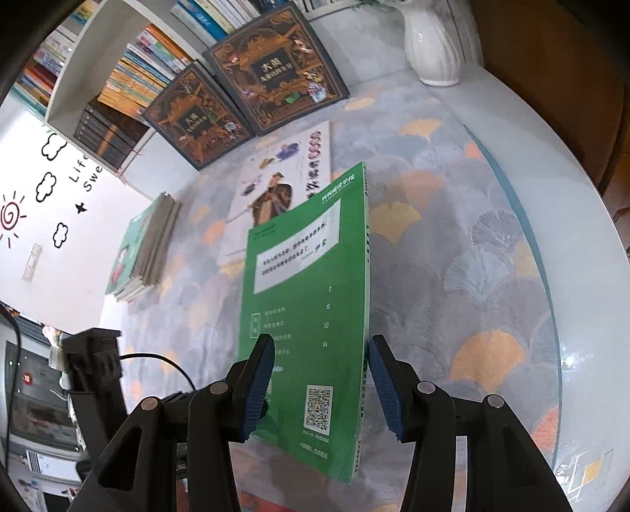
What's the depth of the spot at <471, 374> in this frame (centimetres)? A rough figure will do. roughly 14 cm
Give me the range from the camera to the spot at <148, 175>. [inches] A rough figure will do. roughly 22 in
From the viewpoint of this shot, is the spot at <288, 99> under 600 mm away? yes
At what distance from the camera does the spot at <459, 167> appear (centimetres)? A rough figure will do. roughly 20 cm
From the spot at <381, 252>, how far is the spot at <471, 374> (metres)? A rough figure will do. roughly 0.12 m
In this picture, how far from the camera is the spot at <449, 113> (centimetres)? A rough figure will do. roughly 23 cm
